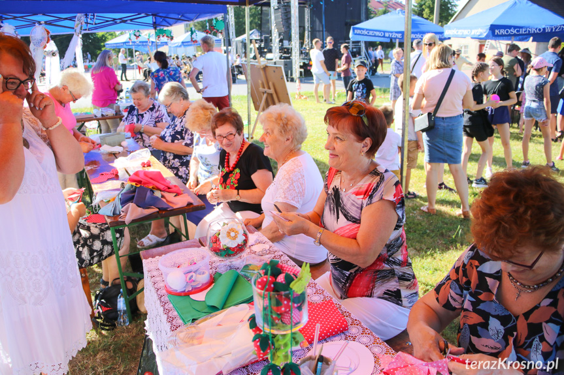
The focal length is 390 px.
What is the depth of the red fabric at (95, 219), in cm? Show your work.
Edge pixels: (82, 218), (105, 218)
True size ≈ 17.1 cm
Size in the image = 105 - 82 = 23 px
Distance from the camera = focal length · true size / size in the image = 390 · 17.1 / 23 = 290.0 cm
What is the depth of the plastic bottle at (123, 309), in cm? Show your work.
Edge pixels: (122, 289), (121, 326)
True size ≈ 27.0 cm
Size in the image = √((122 - 121)² + (326 - 289)²) = 37 px
Distance from the camera = focal length · true size / size in the image = 390 · 27.0 / 37 = 284.6 cm
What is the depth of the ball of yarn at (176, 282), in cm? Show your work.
Edge pixels: (177, 269), (177, 291)
True size ≈ 9.5 cm
Size in the image = 291 - 269 = 22 px
Distance from the camera = focal length · true size / size in the image = 390 · 9.5 / 22 = 168.4 cm
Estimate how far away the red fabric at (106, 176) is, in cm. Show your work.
Edge pixels: (90, 181), (118, 172)
True size ≈ 26.8 cm
Size in the image = √((118 - 90)² + (181 - 172)²) = 29 px
Distance from the camera = focal length · true size / size in the image = 390 · 26.8 / 29 = 360.4 cm
